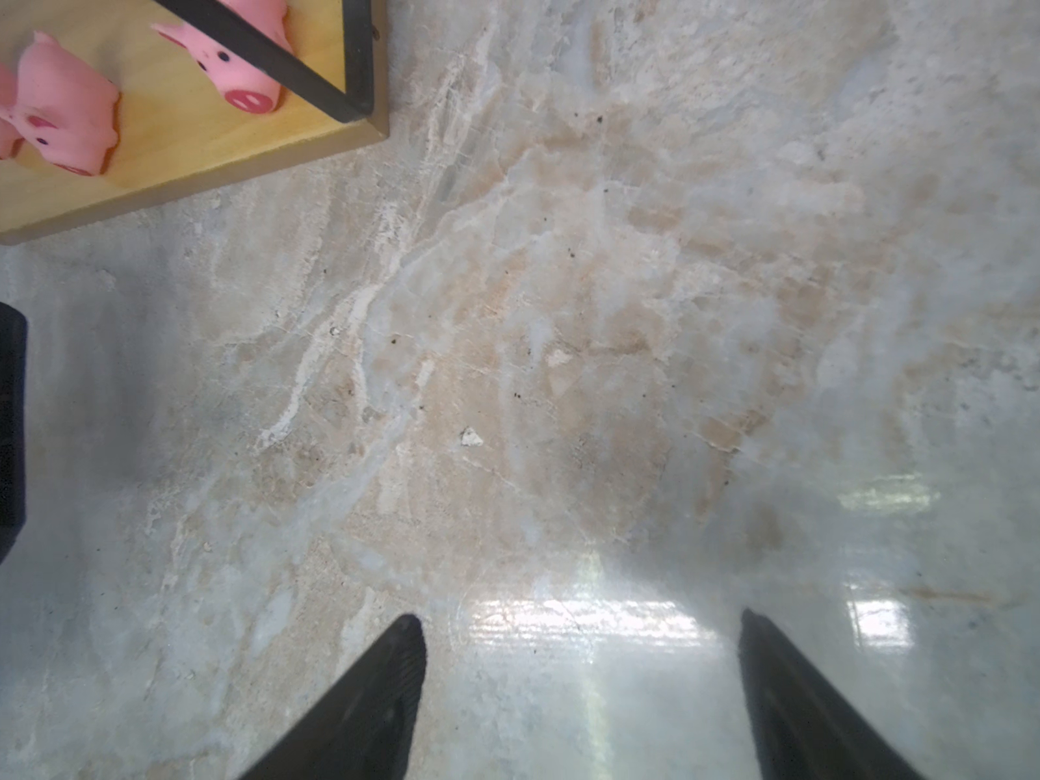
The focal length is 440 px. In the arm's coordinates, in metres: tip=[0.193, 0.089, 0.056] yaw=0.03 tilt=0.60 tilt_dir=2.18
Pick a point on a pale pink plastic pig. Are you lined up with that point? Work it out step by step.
Pale pink plastic pig: pixel (71, 106)
Spot straight below the gripper: (630, 563)
Gap right in the picture ≈ -0.241 m
Gap up in the picture ≈ 0.170 m
Picture right, in the arm's axes = (cos(yaw), sin(yaw)) = (cos(0.03), sin(0.03)) = (1.000, 0.030)
Picture up, in the arm's axes = (-sin(yaw), cos(yaw)) = (-0.030, 1.000)
Move = gap right * picture right + gap up * picture up = -0.241 * (1.000, 0.030) + 0.170 * (-0.030, 1.000) = (-0.246, 0.163) m
New position = tip + move = (0.193, 0.089) + (-0.246, 0.163) = (-0.053, 0.252) m
Distance to move = sqrt((-0.246)^2 + 0.163^2) = 0.295 m
Lined up (within 0.02 m)? 0.295 >= 0.02, so no
